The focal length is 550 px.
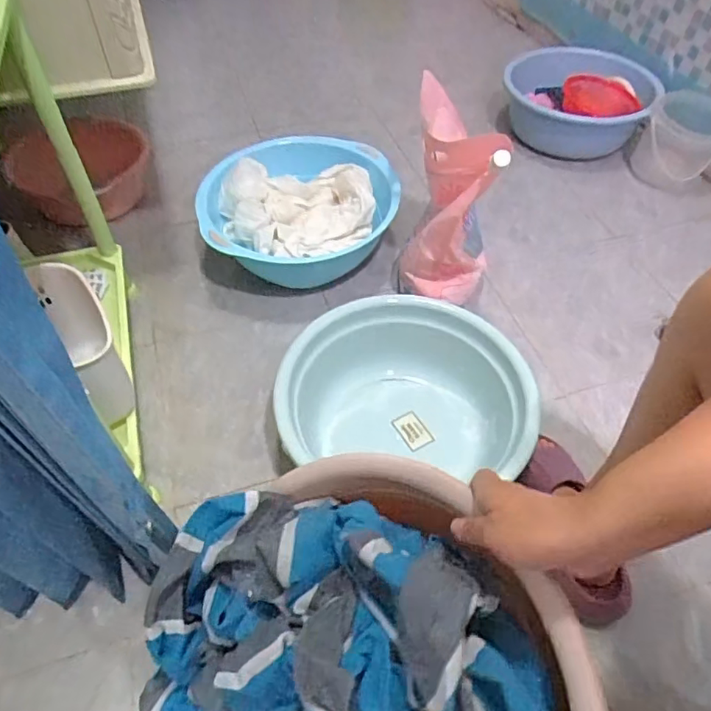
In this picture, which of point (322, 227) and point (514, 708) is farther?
point (322, 227)

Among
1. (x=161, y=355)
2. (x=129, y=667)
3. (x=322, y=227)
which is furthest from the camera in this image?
(x=322, y=227)

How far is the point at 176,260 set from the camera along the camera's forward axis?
3.416 feet

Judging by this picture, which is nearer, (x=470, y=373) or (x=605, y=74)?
(x=470, y=373)

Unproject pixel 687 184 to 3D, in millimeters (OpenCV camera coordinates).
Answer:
(737, -379, 1210)

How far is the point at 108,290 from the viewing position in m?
0.92

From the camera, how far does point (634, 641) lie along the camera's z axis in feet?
2.13

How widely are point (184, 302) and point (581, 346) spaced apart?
68.2 cm

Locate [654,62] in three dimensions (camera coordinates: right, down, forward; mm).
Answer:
(662, -649, 1208)

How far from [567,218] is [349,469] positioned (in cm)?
91.2

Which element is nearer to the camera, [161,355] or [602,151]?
[161,355]

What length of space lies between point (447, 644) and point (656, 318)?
80.2 cm

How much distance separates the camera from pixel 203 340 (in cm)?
90.6

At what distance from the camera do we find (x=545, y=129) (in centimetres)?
126.5

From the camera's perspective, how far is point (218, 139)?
1.36m

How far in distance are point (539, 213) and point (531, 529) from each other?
0.97 metres

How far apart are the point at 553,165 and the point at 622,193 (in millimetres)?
170

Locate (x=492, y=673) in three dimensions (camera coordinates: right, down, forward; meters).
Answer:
(0.098, 0.229, 0.393)

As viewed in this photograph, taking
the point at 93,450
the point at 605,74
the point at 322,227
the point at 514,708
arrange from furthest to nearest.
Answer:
the point at 605,74 → the point at 322,227 → the point at 93,450 → the point at 514,708

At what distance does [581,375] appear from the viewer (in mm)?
885

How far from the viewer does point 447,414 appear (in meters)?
0.82

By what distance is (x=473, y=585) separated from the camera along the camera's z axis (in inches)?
15.63

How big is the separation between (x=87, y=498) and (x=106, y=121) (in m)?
0.97
